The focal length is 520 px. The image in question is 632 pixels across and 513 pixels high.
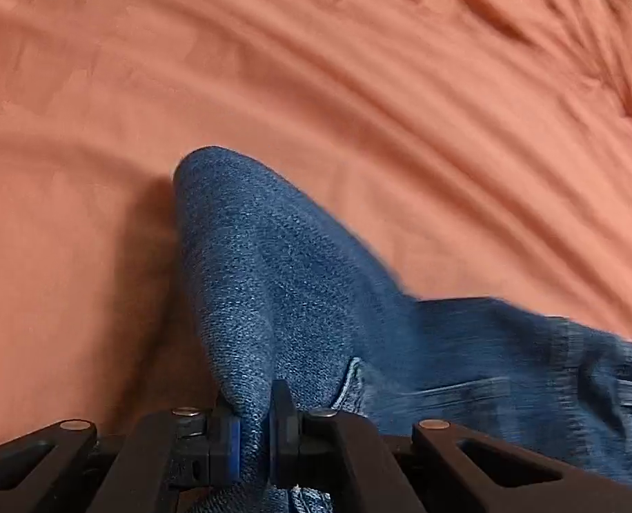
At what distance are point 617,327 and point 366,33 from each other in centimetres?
35.6

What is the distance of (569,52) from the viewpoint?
0.758 metres

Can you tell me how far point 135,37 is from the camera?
11.16 inches

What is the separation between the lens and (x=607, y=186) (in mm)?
575

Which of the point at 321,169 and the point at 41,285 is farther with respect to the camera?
the point at 321,169

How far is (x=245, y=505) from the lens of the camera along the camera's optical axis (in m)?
0.114

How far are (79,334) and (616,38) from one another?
3.329 feet

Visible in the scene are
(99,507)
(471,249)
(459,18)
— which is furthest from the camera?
(459,18)

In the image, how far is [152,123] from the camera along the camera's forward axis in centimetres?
25.3

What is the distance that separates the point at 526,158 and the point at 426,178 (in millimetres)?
197

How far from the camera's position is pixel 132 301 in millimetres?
194

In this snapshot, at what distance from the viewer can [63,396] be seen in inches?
6.30

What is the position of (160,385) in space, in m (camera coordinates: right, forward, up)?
(-0.056, 0.179, -0.047)

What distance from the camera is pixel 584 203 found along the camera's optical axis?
482mm

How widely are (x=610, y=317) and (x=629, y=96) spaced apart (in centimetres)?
65.0

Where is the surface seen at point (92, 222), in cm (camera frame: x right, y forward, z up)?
(-9.5, 20.6, 1.5)

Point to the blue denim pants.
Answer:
[292,288]

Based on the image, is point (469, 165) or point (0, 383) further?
point (469, 165)
